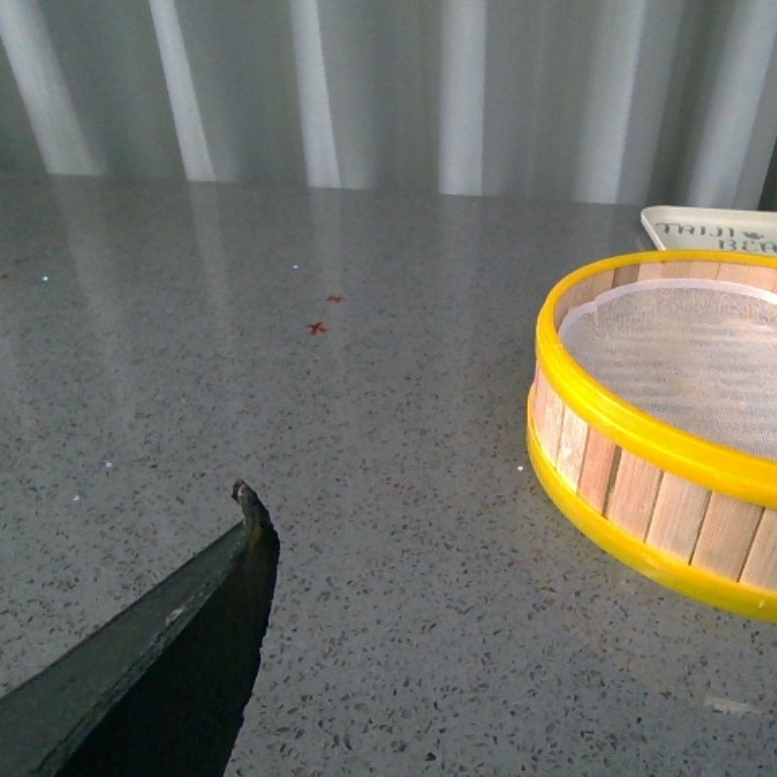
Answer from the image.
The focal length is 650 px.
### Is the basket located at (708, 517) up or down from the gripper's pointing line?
It's down in the gripper's frame.

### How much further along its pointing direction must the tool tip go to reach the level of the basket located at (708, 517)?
3.9 inches from the fingertips.

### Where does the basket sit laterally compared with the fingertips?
Should be 2.8 inches right.

